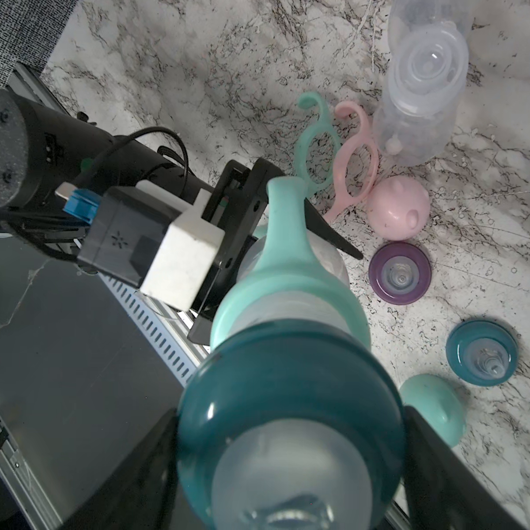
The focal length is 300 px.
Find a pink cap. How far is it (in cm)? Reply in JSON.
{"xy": [397, 208], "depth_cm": 29.8}
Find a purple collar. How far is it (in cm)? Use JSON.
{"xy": [399, 273], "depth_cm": 32.7}
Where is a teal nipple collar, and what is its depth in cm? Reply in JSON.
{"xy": [289, 404], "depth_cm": 6.7}
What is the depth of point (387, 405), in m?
0.074
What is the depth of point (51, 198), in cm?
16.7
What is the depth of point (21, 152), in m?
0.150
